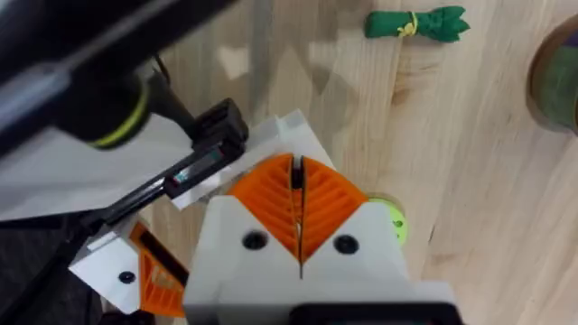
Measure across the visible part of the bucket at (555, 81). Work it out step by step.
Actual size ≈ 11.6 cm
Edges: (552, 32), (552, 129)
Size in the image = 129 - 32 = 97 px
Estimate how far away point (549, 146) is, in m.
0.412
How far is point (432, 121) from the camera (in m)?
0.388
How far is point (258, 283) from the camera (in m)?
0.119
